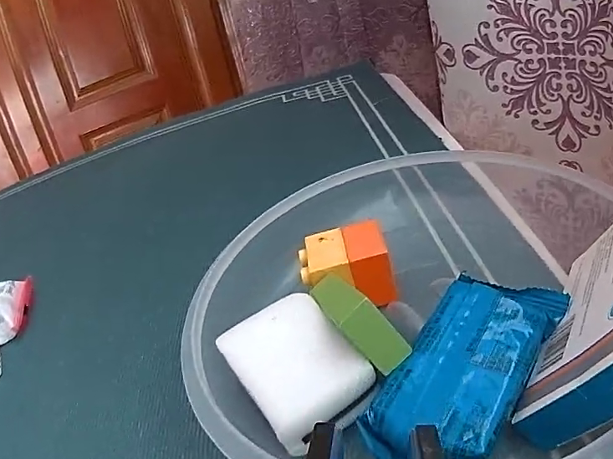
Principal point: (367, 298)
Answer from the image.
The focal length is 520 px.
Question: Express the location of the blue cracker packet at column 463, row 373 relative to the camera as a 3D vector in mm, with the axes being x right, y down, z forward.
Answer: [33, 25, 182]

